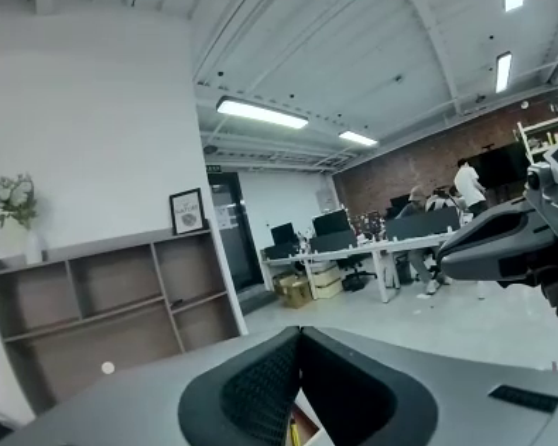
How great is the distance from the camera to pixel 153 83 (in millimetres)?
982

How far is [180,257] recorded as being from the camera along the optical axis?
93.8 centimetres

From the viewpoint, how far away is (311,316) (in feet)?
9.082

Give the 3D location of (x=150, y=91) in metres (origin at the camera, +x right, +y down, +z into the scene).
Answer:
(-0.710, -0.715, 0.969)

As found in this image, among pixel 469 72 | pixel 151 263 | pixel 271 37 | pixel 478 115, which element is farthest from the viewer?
pixel 478 115

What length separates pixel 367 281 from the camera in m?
3.541

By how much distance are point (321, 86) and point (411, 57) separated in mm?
1256

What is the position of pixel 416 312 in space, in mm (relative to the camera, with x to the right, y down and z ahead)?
(1470, 983, 1940)

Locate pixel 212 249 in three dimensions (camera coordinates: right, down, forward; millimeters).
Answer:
(-302, 118, 949)

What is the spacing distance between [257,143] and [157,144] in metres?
2.751

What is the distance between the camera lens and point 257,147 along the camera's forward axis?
367.2 centimetres

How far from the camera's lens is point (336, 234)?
9.444 ft

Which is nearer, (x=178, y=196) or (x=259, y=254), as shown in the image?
(x=178, y=196)

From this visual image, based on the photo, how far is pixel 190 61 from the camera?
3.790 ft

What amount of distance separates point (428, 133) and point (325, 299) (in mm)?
4345

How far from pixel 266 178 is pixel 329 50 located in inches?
123.99

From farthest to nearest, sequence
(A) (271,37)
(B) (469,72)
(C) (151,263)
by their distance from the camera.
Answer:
(B) (469,72), (A) (271,37), (C) (151,263)

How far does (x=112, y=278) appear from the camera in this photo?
29.18 inches

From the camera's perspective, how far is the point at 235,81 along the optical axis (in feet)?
6.969

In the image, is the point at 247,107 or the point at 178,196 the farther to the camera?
the point at 247,107

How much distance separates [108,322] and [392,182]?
18.580 ft

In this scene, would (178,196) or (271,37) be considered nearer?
(178,196)

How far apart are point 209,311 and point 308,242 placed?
2468 mm
